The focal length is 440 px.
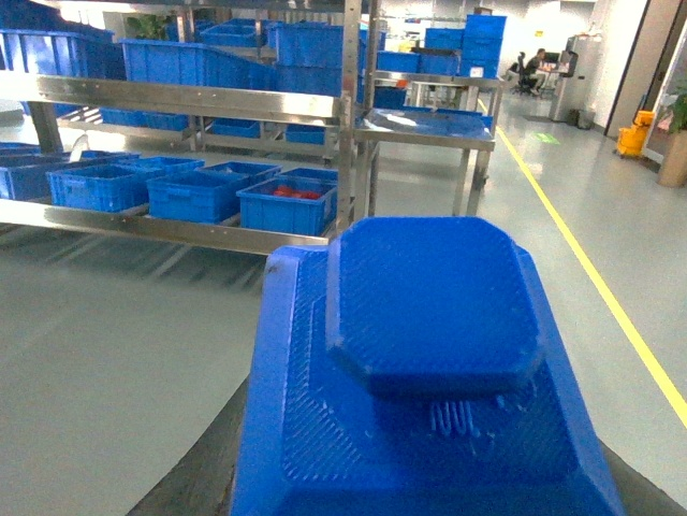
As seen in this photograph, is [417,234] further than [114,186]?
No

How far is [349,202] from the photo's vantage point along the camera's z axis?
1845 mm

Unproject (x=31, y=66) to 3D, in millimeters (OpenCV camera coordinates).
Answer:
(-1237, -771, 1664)

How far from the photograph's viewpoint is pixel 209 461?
0.228 ft

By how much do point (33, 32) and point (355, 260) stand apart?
6.980 feet

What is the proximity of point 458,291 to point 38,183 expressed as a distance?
244.9 centimetres

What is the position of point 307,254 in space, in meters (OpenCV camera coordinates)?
(-0.008, -0.002, 0.076)

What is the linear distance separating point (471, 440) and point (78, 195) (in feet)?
7.238

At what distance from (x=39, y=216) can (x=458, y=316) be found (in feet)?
7.734

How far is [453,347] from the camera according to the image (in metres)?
0.058

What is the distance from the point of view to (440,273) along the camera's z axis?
0.210 feet

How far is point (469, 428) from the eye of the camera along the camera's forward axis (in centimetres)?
6.2

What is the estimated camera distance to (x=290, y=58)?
6.444ft

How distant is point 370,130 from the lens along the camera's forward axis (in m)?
1.707

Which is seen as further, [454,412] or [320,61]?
[320,61]

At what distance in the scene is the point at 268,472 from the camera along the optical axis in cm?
6.0

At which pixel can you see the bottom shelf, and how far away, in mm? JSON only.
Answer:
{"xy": [139, 226], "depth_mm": 1876}
